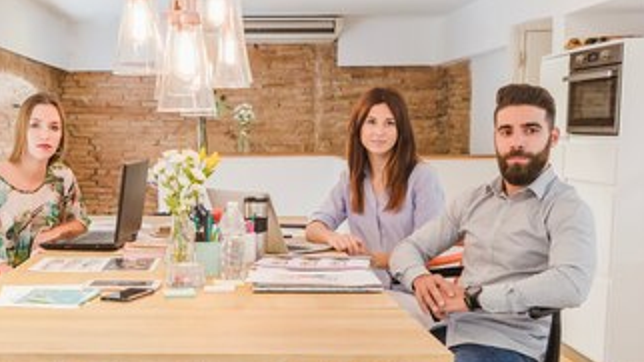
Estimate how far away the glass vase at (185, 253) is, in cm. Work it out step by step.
Edges: (188, 212), (185, 295)
Actual size: about 24.9 cm
Size in the image = sqrt((188 - 185)^2 + (295 - 212)^2) = 83 px
Focal length: about 920 px
Depth = focal length * actual size / size in the image = 920 * 24.9 / 83 = 276.0 cm
